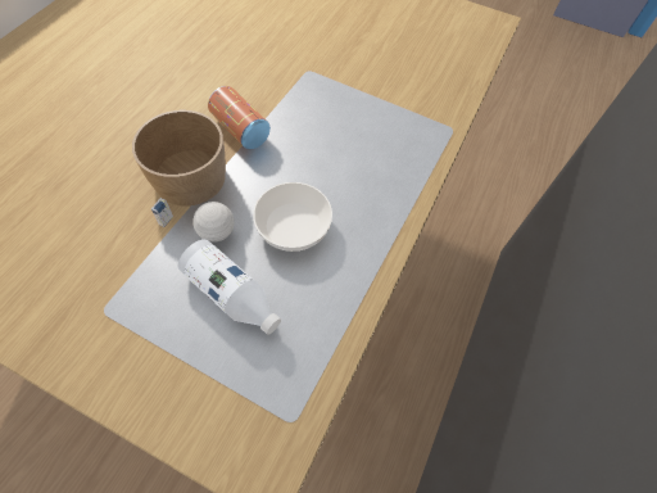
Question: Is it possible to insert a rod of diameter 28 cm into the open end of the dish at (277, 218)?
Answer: nope

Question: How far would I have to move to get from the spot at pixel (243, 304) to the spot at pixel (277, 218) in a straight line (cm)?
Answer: approximately 20 cm

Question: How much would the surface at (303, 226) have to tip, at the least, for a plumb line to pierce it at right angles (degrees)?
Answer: approximately 0°

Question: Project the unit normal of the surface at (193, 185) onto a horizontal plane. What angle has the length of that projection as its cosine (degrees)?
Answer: approximately 5°

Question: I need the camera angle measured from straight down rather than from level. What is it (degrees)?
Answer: approximately 30°

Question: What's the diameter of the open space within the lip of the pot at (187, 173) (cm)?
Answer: approximately 14 cm

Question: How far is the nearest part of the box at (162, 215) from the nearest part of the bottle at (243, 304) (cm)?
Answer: approximately 10 cm

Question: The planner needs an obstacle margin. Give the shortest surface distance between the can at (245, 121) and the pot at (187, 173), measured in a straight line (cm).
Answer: approximately 4 cm

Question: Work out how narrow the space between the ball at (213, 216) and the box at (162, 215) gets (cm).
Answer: approximately 5 cm

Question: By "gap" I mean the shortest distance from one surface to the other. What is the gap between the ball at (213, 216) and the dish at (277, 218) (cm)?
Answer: approximately 3 cm

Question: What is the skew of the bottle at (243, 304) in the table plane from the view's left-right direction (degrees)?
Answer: approximately 41°

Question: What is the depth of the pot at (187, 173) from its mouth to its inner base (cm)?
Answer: approximately 9 cm

